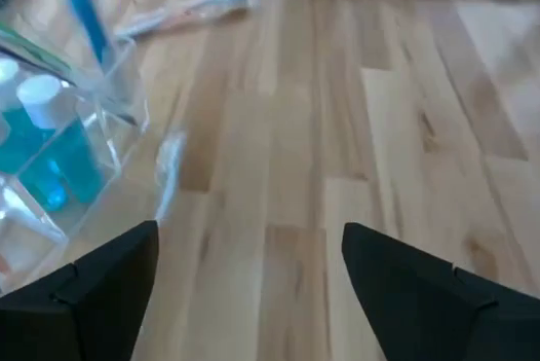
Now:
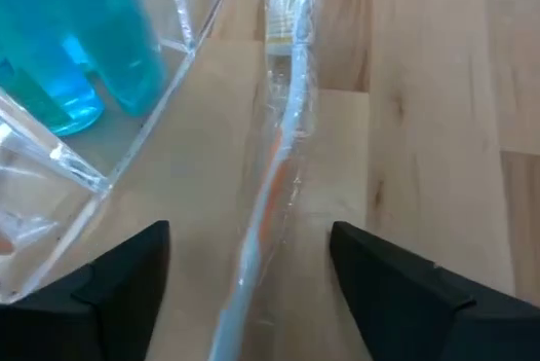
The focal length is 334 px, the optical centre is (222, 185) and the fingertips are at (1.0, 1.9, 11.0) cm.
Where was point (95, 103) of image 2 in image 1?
[62, 195]
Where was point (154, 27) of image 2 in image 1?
[97, 155]
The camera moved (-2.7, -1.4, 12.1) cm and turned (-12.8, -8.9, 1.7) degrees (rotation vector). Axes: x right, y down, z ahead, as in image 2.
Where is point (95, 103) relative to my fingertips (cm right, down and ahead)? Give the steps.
In image 1: (62, 195)
Lens distortion: small, but the point shifts too little to triangulate reliably
Depth by eye ≈ 12.4 cm
Right of the camera = (x - centre x) * depth / focal length = (95 - 222) * 12.4 / 334 = -4.7 cm
Down from the camera = (y - centre y) * depth / focal length = (103 - 185) * 12.4 / 334 = -3.0 cm
From the fingertips = (right, down, depth) - fingertips = (-4.7, -3.0, 12.4) - (1.0, 1.9, 11.0) = (-5.7, -4.9, 1.4) cm
Between the fingers? no
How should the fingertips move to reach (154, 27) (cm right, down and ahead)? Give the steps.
In image 1: (97, 155)
Lens distortion: small
Corrected for the turn = (97, 155) rotated by (12.8, 8.9, -1.7) degrees = (147, 83)
Parallax in y = 83 - 27 = 56 px
Pixels from centre = 83 - 185 = -102 px
Depth = (focal length * move down - pixels from centre * move ahead) / parallax = (334 * (-1.4) - (-102) * 12.1) / 56 = (-467.6 - (-1234.2)) / 56 = 766.6 / 56 = 13.7 cm
Right of the camera = (x - centre x) * depth / focal length = (154 - 222) * 13.7 / 334 = -2.8 cm
Down from the camera = (y - centre y) * depth / focal length = (27 - 185) * 13.7 / 334 = -6.5 cm
From the fingertips = (right, down, depth) - fingertips = (-2.8, -6.5, 13.7) - (1.0, 1.9, 11.0) = (-3.8, -8.4, 2.7) cm
Between the fingers? no
